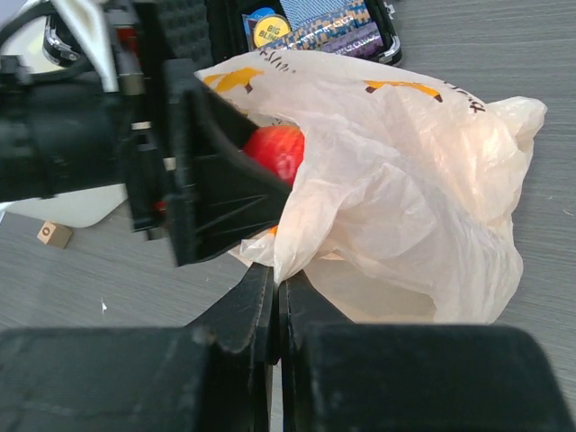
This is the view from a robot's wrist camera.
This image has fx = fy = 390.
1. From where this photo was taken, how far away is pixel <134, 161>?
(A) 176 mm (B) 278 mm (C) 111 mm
A
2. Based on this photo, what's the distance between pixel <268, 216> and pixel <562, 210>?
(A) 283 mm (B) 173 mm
A
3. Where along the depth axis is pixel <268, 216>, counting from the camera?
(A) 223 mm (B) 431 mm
A
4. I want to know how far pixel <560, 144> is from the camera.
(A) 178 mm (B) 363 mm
B
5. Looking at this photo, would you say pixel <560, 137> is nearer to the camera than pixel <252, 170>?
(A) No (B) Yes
A
